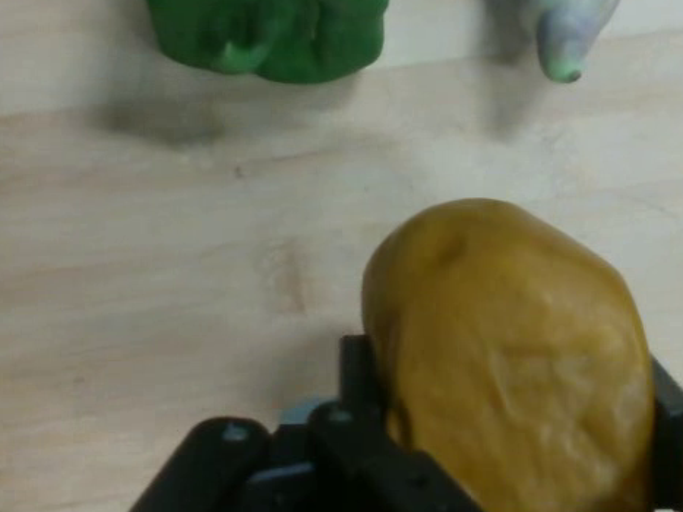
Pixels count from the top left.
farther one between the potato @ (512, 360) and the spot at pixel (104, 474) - the spot at pixel (104, 474)
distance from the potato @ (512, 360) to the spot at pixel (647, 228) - 0.137 m
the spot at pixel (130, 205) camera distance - 0.253 m
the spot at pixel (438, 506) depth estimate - 0.104 m
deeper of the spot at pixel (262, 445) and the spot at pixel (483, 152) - the spot at pixel (483, 152)
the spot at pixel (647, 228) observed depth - 0.263 m
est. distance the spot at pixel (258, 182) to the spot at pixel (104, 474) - 0.090 m
